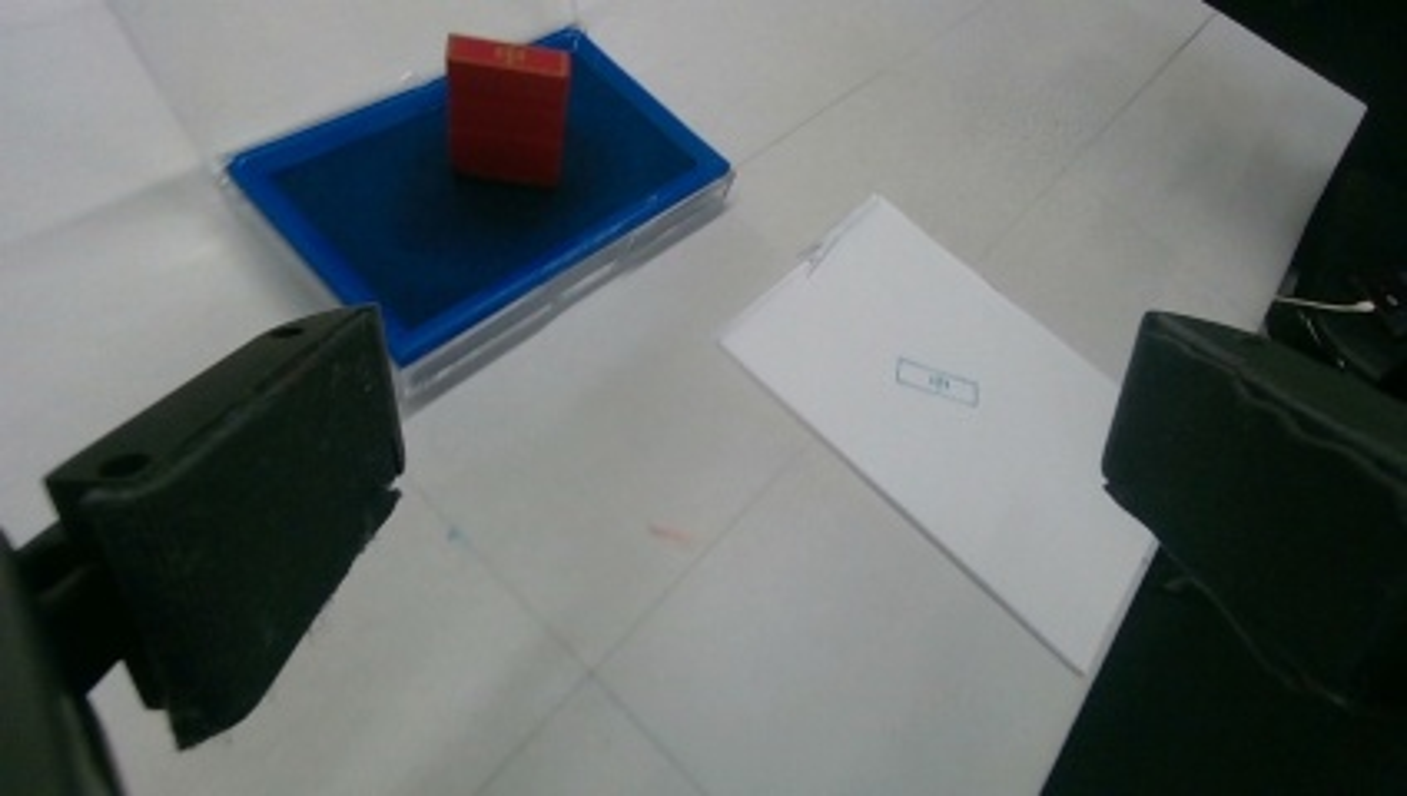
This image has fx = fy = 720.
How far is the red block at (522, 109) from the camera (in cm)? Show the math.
Physical size ≈ 3.3 cm
Endpoints: (446, 109), (565, 109)
Apparent size = 565 - 446 = 119 px
Depth = focal length · physical size / apparent size = 720 · 3.3 / 119 = 20.0 cm
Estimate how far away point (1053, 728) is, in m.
0.200
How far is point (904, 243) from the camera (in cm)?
28.0
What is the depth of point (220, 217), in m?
0.212
